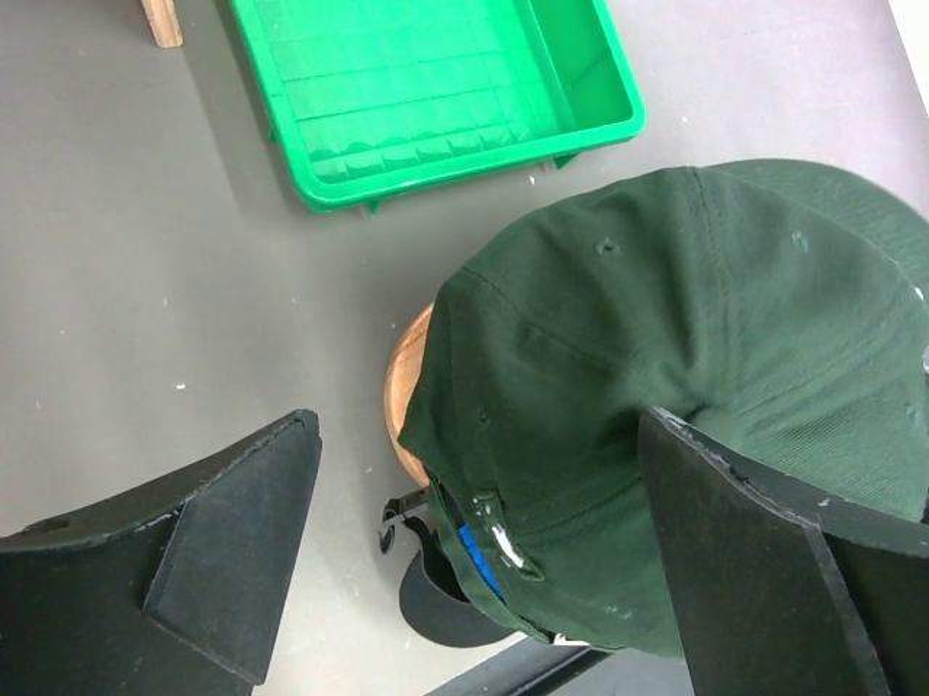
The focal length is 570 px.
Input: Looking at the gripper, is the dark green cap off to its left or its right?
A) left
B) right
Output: B
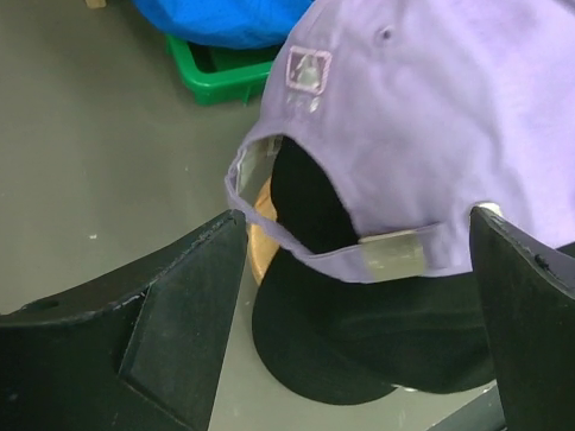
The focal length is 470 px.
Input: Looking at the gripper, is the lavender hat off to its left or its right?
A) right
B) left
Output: A
